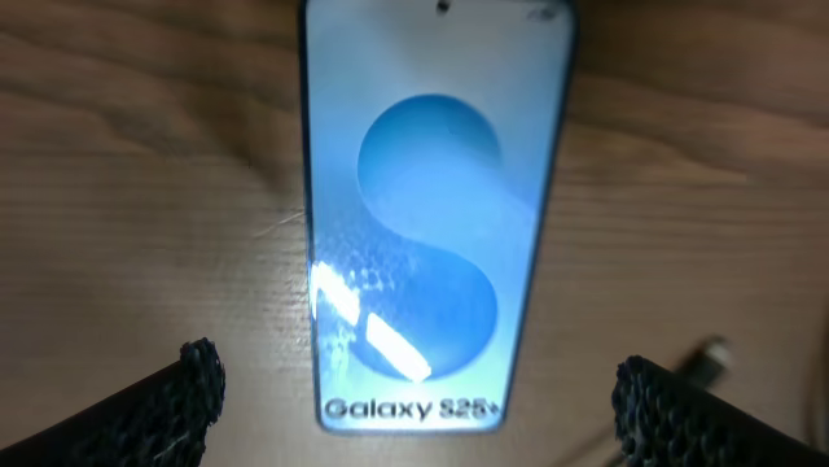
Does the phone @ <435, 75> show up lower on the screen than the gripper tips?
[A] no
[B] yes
A
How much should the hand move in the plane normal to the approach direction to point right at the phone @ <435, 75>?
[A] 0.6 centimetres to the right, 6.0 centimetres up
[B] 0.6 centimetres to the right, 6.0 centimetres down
A
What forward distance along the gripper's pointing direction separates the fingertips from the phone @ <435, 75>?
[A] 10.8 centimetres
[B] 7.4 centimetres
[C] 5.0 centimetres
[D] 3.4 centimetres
C
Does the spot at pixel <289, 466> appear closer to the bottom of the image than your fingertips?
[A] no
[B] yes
B
